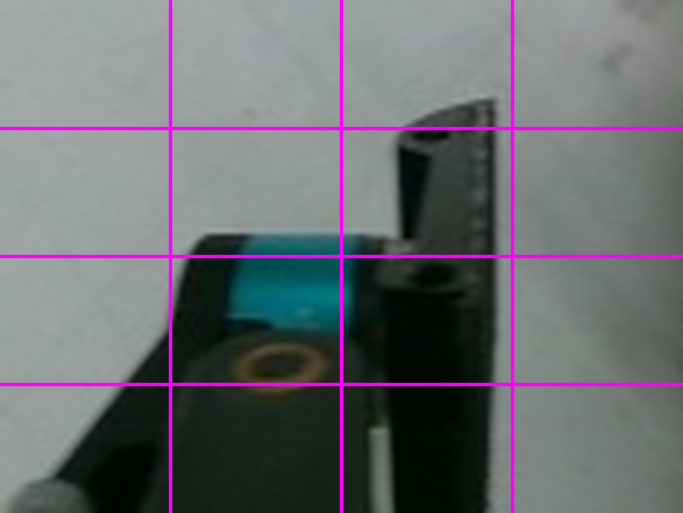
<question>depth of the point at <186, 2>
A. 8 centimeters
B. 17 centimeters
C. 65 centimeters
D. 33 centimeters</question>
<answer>B. 17 centimeters</answer>
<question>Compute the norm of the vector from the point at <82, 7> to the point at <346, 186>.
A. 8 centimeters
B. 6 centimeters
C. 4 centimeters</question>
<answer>B. 6 centimeters</answer>
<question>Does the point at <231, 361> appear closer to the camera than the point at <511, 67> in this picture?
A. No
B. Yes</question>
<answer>B. Yes</answer>
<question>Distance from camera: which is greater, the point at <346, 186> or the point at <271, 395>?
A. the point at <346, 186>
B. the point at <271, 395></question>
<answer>A. the point at <346, 186></answer>
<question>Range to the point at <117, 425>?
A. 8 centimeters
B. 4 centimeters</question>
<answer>A. 8 centimeters</answer>
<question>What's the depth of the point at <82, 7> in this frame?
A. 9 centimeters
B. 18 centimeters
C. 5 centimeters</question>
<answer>B. 18 centimeters</answer>
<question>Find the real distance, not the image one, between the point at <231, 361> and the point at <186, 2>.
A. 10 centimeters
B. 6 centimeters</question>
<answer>A. 10 centimeters</answer>
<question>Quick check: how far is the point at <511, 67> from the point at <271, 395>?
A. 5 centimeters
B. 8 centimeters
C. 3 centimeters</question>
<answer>B. 8 centimeters</answer>
